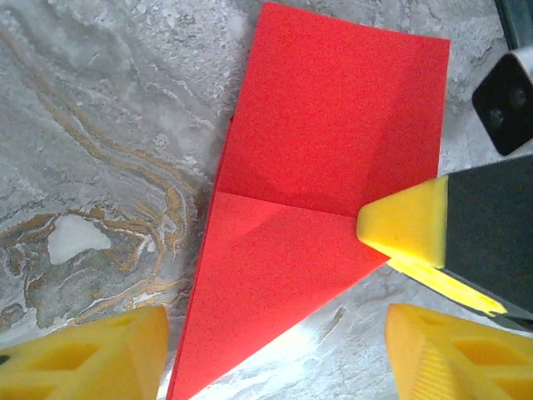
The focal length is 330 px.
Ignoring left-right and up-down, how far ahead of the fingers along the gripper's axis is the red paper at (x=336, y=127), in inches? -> about 3.4 inches
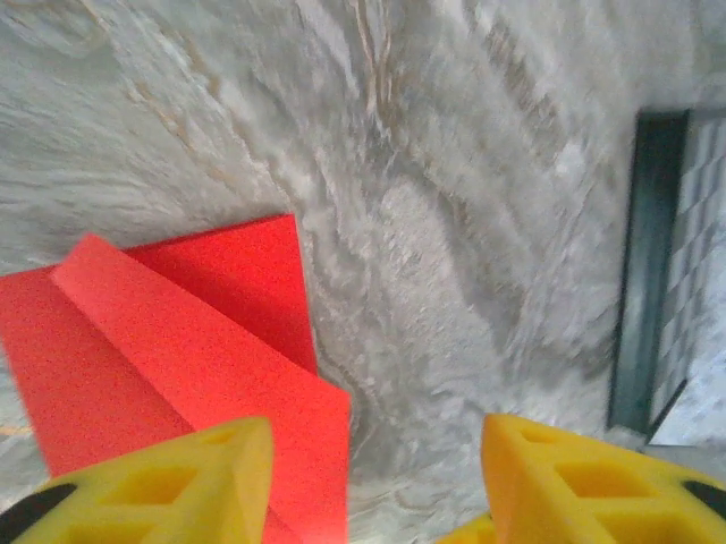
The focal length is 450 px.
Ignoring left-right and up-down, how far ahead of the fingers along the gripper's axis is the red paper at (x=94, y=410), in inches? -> about 1.4 inches
